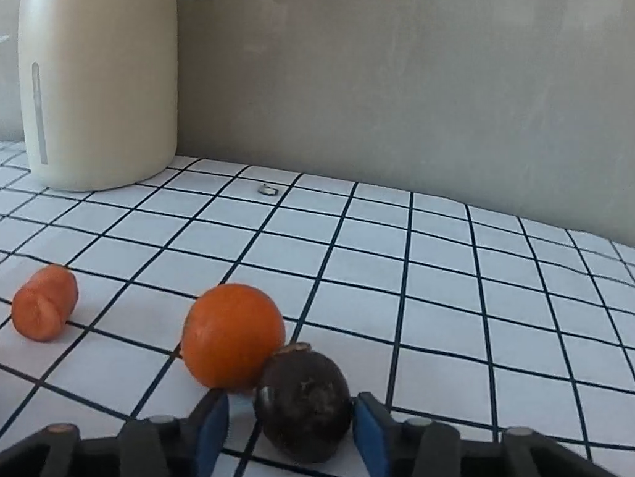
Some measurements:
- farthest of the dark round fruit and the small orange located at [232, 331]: the small orange
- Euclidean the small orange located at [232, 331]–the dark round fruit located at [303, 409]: 0.044 m
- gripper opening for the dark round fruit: 0.032 m
